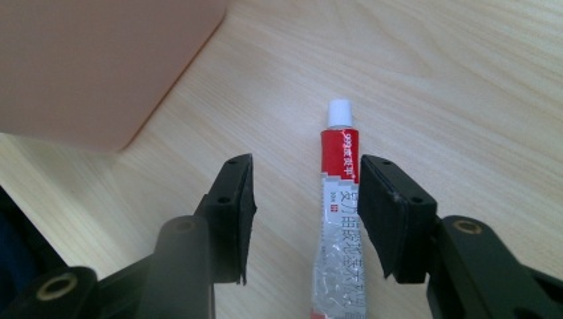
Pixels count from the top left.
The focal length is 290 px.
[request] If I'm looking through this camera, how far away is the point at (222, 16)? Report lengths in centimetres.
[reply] 20.2 cm
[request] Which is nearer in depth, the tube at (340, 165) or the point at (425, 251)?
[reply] the point at (425, 251)
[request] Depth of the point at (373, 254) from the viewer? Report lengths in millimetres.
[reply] 159 mm
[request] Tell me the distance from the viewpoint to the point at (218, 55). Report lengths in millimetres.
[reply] 203 mm
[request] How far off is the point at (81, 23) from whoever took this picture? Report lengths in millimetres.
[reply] 131 mm
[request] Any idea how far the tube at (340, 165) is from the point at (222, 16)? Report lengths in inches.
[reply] 5.3 in
